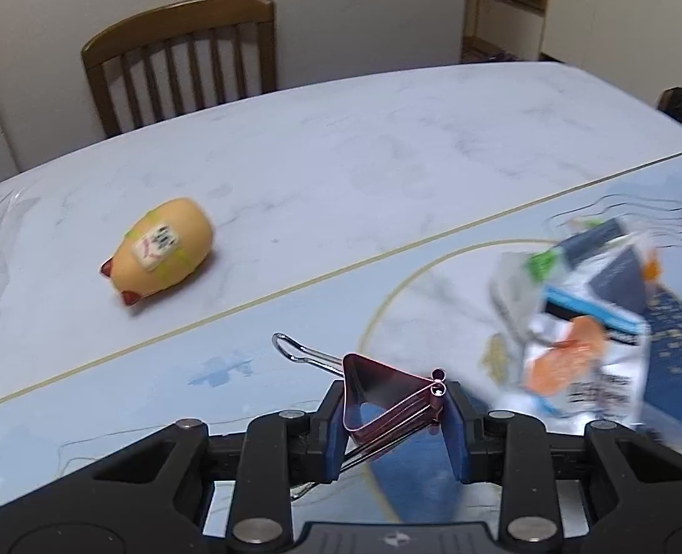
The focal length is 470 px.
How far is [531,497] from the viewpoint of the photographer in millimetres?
65

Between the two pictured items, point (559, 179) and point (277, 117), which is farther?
point (277, 117)

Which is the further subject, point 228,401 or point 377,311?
point 377,311

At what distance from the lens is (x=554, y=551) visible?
0.172ft

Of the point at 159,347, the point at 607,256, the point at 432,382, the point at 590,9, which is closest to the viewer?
the point at 432,382

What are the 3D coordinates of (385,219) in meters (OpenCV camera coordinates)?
(0.032, -0.043, 0.343)

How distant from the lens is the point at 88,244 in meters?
0.342

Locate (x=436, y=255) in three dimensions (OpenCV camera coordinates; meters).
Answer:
(0.065, -0.015, 0.314)

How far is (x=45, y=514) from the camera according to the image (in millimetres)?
57

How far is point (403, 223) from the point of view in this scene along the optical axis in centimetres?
33.9

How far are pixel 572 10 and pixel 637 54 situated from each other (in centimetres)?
47.8

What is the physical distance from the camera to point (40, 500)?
60 millimetres

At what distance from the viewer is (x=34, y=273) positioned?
32.1cm

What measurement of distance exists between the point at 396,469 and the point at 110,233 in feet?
0.935

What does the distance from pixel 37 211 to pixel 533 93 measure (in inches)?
22.49

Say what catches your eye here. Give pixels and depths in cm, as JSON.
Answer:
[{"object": "dark red binder clip", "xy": [385, 407], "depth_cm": 13.8}, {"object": "yellow squeeze toy", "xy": [163, 248], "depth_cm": 27.0}, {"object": "table", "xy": [338, 164], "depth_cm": 40.0}]

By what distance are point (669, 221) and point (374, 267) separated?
26.7cm

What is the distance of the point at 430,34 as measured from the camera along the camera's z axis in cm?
121.7
